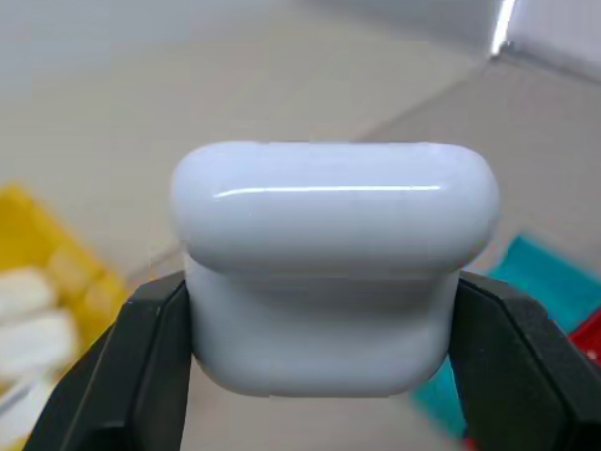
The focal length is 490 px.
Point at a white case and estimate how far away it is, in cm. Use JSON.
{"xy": [334, 260], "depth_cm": 7.4}
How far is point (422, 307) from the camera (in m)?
0.085
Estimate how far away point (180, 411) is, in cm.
8.6
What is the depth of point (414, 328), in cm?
8.6
